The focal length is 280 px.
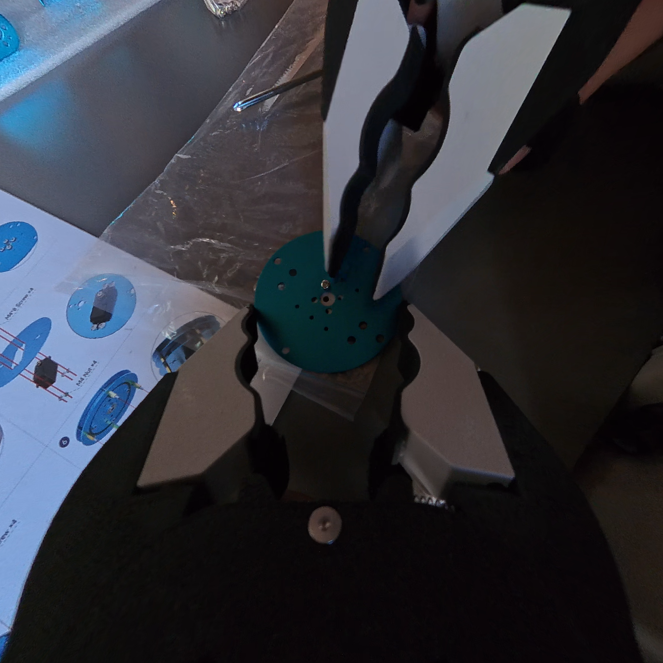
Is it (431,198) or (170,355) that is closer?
(431,198)

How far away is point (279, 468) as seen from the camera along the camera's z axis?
5.28 inches

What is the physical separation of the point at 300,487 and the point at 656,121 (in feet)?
1.040

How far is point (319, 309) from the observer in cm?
15.0

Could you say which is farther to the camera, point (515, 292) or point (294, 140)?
point (294, 140)

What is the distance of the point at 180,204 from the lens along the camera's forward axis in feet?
0.585

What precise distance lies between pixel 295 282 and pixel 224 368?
0.076 metres

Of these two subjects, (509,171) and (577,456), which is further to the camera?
(509,171)

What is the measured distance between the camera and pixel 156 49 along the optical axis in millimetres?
219

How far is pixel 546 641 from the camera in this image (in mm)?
38

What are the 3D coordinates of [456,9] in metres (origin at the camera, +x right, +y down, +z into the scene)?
(0.044, -0.114, 0.099)

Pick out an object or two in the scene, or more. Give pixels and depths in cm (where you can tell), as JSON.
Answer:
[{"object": "screwdriver shaft", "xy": [276, 89], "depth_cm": 19.2}, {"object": "clear plastic bag", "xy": [215, 201]}, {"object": "teal-blue round plate", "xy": [323, 340], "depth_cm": 14.6}, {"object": "tiny silver screw", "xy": [325, 284], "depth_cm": 15.2}]

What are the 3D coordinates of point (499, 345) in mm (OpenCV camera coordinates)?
(89, 7, 147)

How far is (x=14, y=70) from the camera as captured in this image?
21.2 centimetres

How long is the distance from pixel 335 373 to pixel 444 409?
0.075m

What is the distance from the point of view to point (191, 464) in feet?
0.207

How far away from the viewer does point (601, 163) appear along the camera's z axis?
17.6cm

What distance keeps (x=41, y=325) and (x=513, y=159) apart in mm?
281
